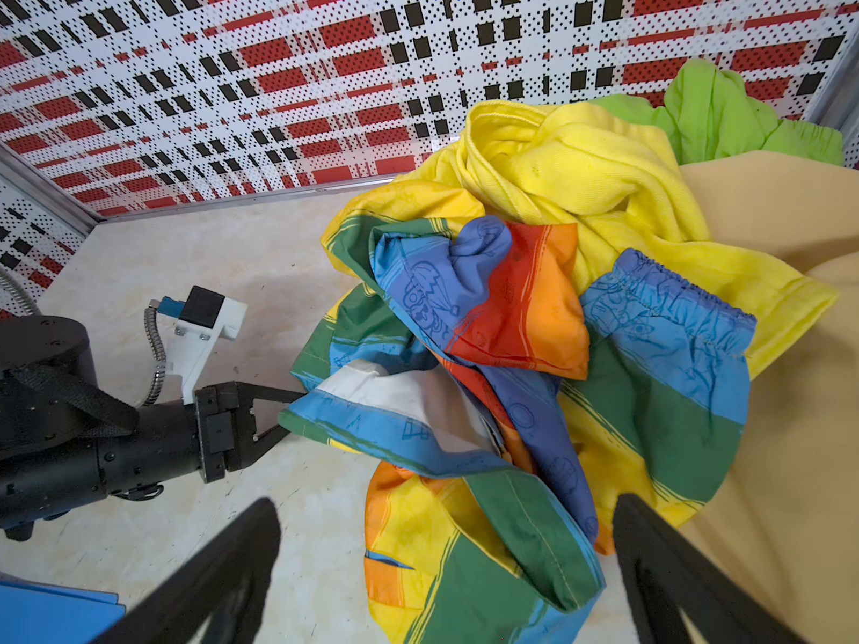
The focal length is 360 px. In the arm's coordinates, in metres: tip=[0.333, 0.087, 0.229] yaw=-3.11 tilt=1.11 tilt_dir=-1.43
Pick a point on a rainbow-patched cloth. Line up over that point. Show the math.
Rainbow-patched cloth: pixel (485, 312)
Spot straight below the gripper: (505, 568)
Gap right in the image: about 0.012 m (as if seen from straight overhead; perspective puts the point's pixel left of the landing spot)
Gap up in the image: about 0.098 m
Image right, in the arm's axes = (cos(yaw), sin(yaw)) = (cos(-3.11), sin(-3.11)) = (-1.000, -0.032)
Image up, in the arm's axes = (-sin(yaw), cos(yaw)) = (0.032, -1.000)
Move = gap right * image right + gap up * image up = 0.012 * (-1.000, -0.032) + 0.098 * (0.032, -1.000) = (-0.009, -0.098) m
New position = tip + move = (0.333, 0.087) + (-0.009, -0.098) = (0.324, -0.011) m
Length of the move = sqrt((-0.009)^2 + (-0.098)^2) = 0.098 m
Lined up before the move (within 0.02 m)? 0.098 >= 0.02, so no
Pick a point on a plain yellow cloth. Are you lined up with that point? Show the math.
Plain yellow cloth: pixel (570, 161)
Spot straight below the gripper: (505, 568)
Gap right in the image: about 0.074 m
Gap up in the image: about 0.197 m
Image right, in the arm's axes = (cos(yaw), sin(yaw)) = (cos(-3.11), sin(-3.11)) = (-1.000, -0.032)
Image up, in the arm's axes = (-sin(yaw), cos(yaw)) = (0.032, -1.000)
Move = gap right * image right + gap up * image up = 0.074 * (-1.000, -0.032) + 0.197 * (0.032, -1.000) = (-0.068, -0.199) m
New position = tip + move = (0.333, 0.087) + (-0.068, -0.199) = (0.265, -0.112) m
Length of the move = sqrt((-0.068)^2 + (-0.199)^2) = 0.210 m
Lined up (within 0.02 m)? 0.210 >= 0.02, so no
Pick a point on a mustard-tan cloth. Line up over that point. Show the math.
Mustard-tan cloth: pixel (847, 334)
Spot straight below the gripper: (505, 568)
Gap right in the image: about 0.199 m
Gap up in the image: about 0.089 m
Image right, in the arm's axes = (cos(yaw), sin(yaw)) = (cos(-3.11), sin(-3.11)) = (-1.000, -0.032)
Image up, in the arm's axes = (-sin(yaw), cos(yaw)) = (0.032, -1.000)
Move = gap right * image right + gap up * image up = 0.199 * (-1.000, -0.032) + 0.089 * (0.032, -1.000) = (-0.196, -0.095) m
New position = tip + move = (0.333, 0.087) + (-0.196, -0.095) = (0.137, -0.008) m
Length of the move = sqrt((-0.196)^2 + (-0.095)^2) = 0.218 m
Lined up before the move (within 0.02 m)? 0.218 >= 0.02, so no
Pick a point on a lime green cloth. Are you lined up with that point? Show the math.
Lime green cloth: pixel (720, 111)
Spot straight below the gripper: (505, 568)
Gap right in the image: about 0.213 m
Gap up in the image: about 0.282 m
Image right, in the arm's axes = (cos(yaw), sin(yaw)) = (cos(-3.11), sin(-3.11)) = (-1.000, -0.032)
Image up, in the arm's axes = (-sin(yaw), cos(yaw)) = (0.032, -1.000)
Move = gap right * image right + gap up * image up = 0.213 * (-1.000, -0.032) + 0.282 * (0.032, -1.000) = (-0.204, -0.289) m
New position = tip + move = (0.333, 0.087) + (-0.204, -0.289) = (0.129, -0.202) m
Length of the move = sqrt((-0.204)^2 + (-0.289)^2) = 0.354 m
Lined up (within 0.02 m)? 0.354 >= 0.02, so no
